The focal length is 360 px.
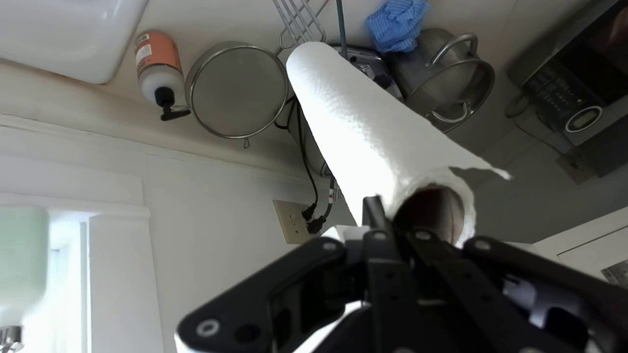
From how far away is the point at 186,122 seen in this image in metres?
0.703

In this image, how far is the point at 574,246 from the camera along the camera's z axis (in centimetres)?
77.0

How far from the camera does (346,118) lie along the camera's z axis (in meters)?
0.191

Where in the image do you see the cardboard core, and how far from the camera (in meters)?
(434, 211), 0.169 meters

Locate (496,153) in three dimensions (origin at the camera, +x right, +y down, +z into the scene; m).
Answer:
(0.713, -0.103, 1.427)

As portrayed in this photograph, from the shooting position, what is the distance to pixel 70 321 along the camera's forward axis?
18.32 inches

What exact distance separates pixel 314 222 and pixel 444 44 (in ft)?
1.517

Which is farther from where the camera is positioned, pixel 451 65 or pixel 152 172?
pixel 451 65

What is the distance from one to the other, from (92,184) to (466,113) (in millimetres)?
732

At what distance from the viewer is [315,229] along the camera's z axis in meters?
0.833

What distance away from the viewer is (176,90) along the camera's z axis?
55.8 cm

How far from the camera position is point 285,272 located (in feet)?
0.347

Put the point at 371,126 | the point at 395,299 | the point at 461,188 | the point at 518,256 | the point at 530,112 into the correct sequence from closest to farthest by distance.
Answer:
the point at 395,299, the point at 518,256, the point at 461,188, the point at 371,126, the point at 530,112

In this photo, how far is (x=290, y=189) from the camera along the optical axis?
0.883 meters

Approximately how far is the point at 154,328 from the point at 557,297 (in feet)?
1.673

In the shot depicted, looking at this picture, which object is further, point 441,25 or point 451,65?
point 441,25

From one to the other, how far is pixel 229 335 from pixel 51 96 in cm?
65.7

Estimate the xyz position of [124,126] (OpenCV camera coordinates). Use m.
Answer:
(-0.341, -0.093, 0.640)
